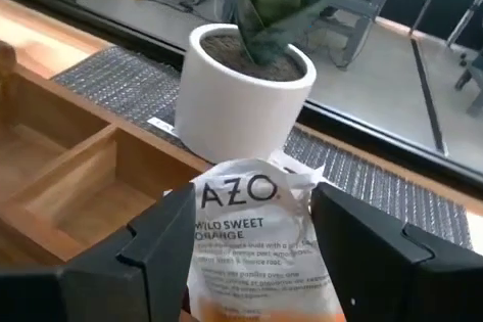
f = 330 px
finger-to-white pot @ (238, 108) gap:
0.117 m.
